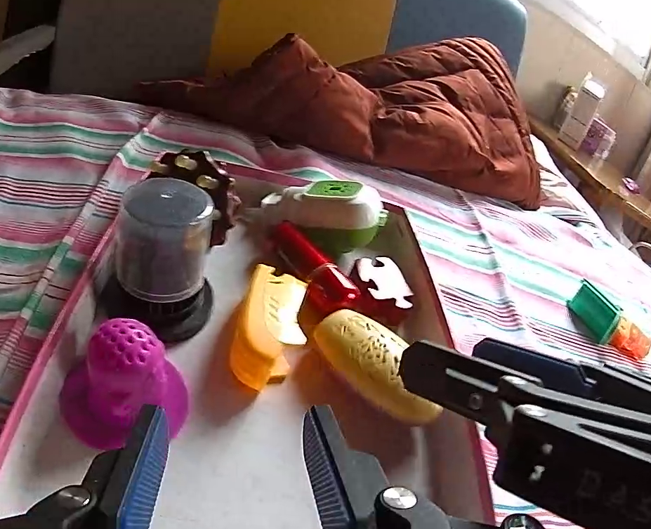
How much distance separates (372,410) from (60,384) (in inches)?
5.85

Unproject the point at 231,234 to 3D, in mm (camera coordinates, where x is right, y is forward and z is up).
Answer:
(-62, 281, 20)

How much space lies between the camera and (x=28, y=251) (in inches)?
8.61

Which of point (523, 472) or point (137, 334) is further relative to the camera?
point (137, 334)

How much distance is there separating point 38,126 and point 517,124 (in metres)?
0.62

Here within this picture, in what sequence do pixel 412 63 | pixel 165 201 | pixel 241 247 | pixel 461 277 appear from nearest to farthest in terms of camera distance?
pixel 165 201 < pixel 241 247 < pixel 461 277 < pixel 412 63

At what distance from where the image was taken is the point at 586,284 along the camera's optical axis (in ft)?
1.26

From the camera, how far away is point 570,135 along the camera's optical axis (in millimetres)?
1119

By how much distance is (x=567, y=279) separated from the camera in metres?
0.45

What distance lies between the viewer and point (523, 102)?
130.7 cm

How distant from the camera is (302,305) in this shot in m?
0.24

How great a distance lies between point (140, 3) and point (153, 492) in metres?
1.00

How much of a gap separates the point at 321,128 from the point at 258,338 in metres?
0.29

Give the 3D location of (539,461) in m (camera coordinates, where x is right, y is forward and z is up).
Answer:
(0.048, 0.078, -0.040)

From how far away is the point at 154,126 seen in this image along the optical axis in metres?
0.38

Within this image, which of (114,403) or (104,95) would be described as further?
(104,95)

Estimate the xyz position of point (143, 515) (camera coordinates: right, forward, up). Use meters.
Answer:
(-0.036, 0.074, -0.053)

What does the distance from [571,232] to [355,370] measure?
0.51 meters

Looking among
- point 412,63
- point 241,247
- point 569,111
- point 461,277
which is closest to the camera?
point 241,247

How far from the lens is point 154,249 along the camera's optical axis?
0.17 metres

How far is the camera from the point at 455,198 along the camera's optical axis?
19.00 inches

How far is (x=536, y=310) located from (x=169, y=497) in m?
0.34

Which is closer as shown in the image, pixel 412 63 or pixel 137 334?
pixel 137 334
